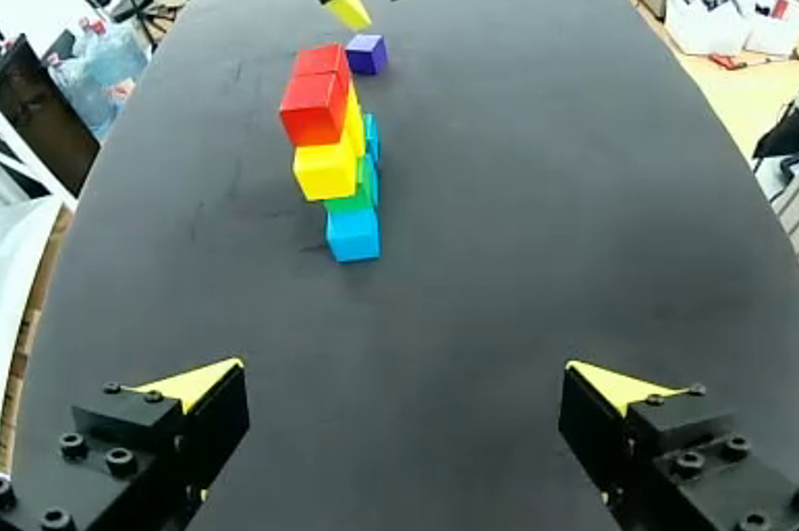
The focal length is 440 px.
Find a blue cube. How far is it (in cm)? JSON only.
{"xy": [351, 231], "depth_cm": 28.8}
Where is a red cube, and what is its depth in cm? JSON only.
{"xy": [314, 100], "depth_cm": 23.8}
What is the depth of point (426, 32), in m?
0.474
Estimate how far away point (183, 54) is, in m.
0.543
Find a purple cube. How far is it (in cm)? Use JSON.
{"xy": [366, 52], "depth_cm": 41.6}
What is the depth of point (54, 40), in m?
1.709
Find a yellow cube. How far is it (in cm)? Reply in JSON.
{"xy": [328, 166], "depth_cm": 24.9}
